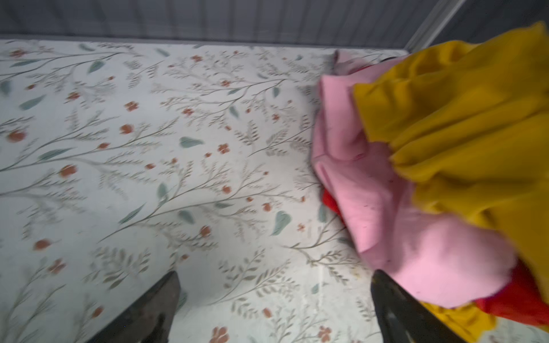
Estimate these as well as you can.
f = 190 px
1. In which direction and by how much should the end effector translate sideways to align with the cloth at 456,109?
Right by 5.7 in.
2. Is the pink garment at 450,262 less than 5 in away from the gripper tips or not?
No.
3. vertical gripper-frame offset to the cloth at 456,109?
Up by 2.4 in.
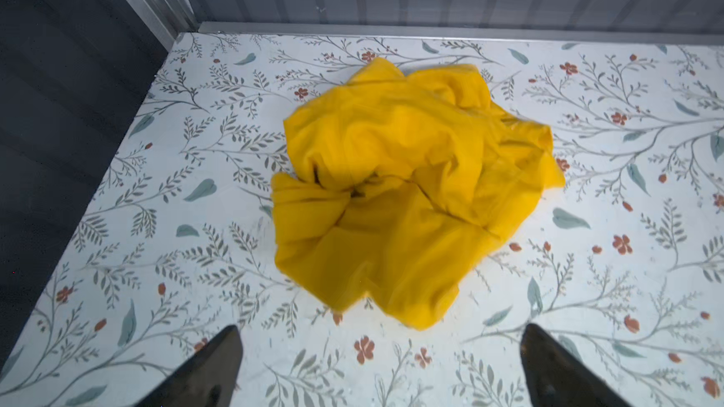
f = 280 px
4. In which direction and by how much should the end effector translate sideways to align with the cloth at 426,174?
Right by 1.5 in.
